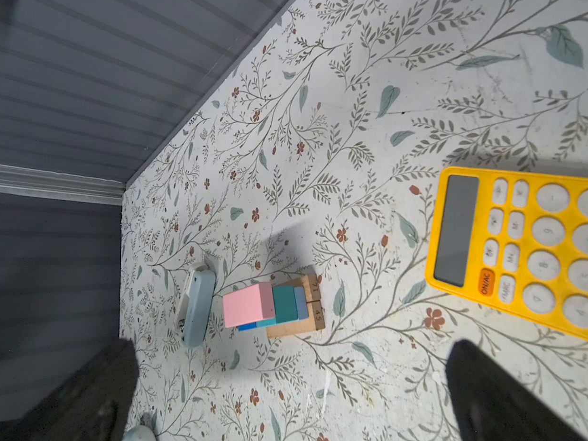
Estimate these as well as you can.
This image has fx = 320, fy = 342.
If the yellow calculator at (582,271) were shoved to the right across the picture, would it head toward the edge or the middle? the edge
If a radar at the camera scanned the scene, which of the yellow calculator at (582,271) or the wood block tower at (272,307) would give the shorter echo delay? the yellow calculator
If the two objects were actually the same size, which would look bigger in the image, the yellow calculator at (582,271) or the wood block tower at (272,307)? the yellow calculator
If a spotlight sweeping sideways lit the wood block tower at (272,307) first and then the yellow calculator at (582,271), which way was it moving, left or right? right
